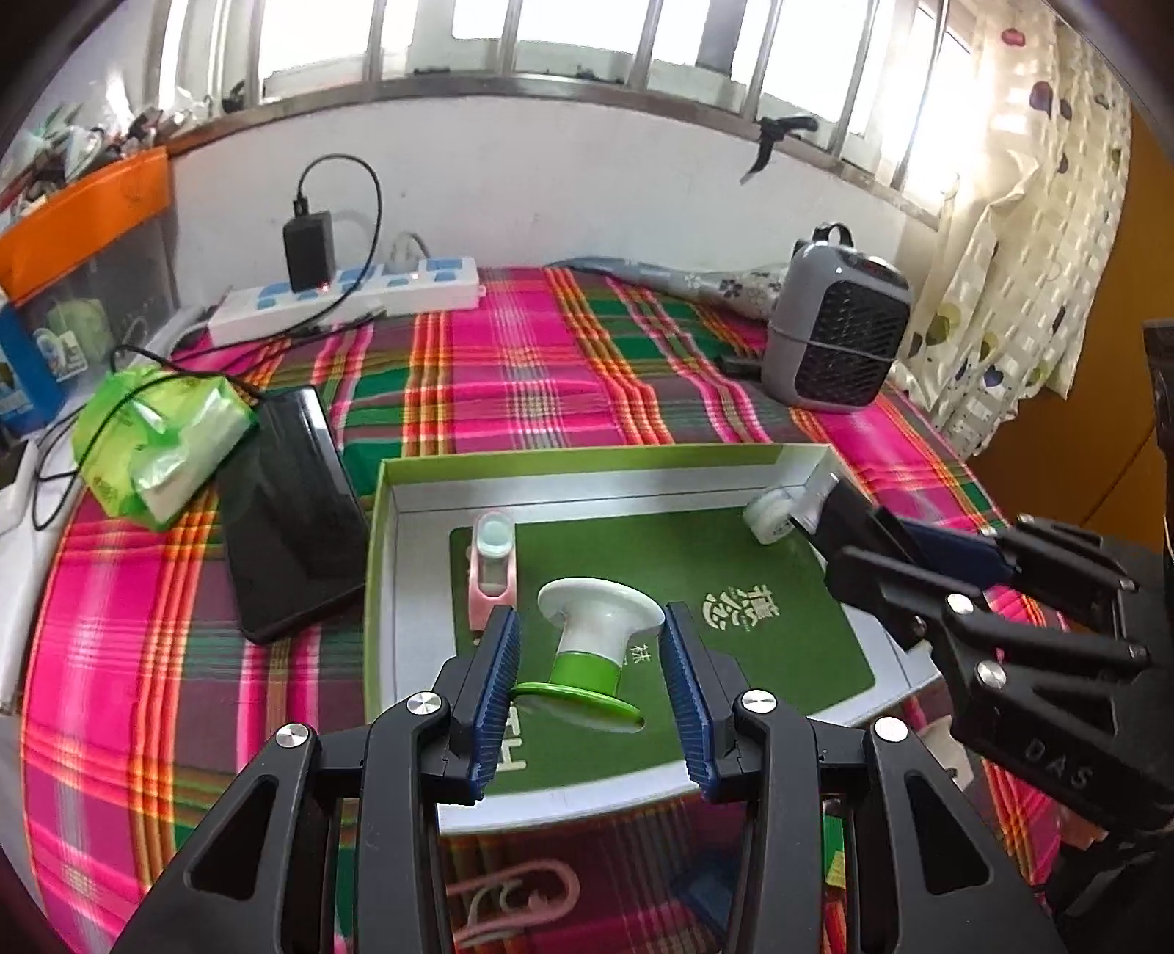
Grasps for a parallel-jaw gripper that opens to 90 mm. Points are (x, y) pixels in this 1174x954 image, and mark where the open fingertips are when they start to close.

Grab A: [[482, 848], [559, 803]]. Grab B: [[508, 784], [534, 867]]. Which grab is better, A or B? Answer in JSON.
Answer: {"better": "B", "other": "finger_hits_object"}

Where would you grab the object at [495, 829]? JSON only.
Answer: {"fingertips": [[551, 786], [566, 854]]}

